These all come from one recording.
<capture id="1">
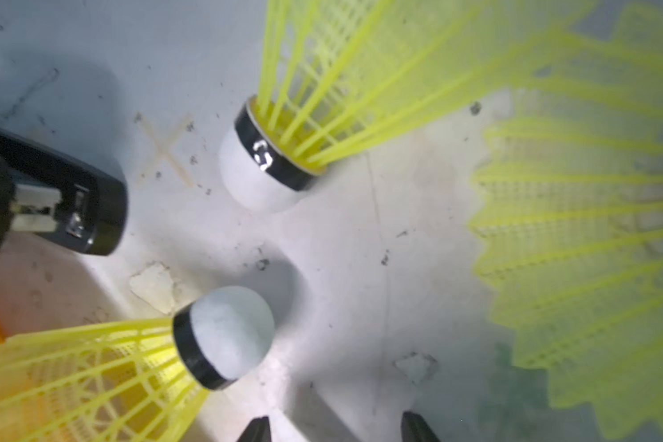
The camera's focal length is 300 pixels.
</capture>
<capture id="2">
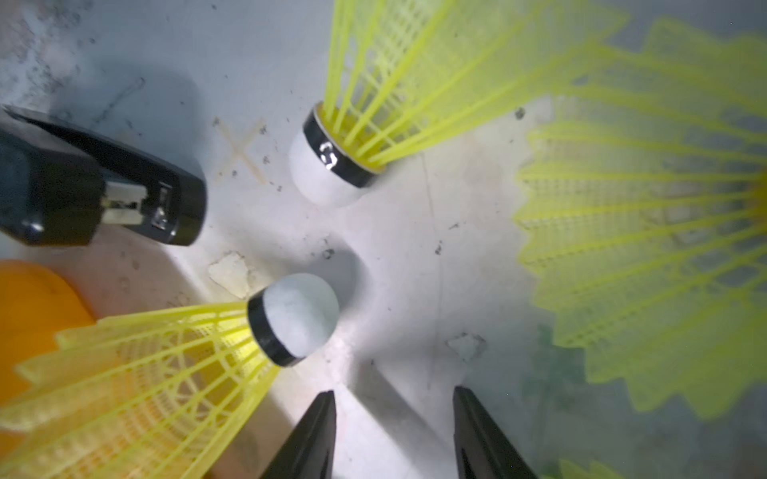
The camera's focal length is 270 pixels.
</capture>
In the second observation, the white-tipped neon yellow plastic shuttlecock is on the right.
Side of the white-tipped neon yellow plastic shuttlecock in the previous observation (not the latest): right.
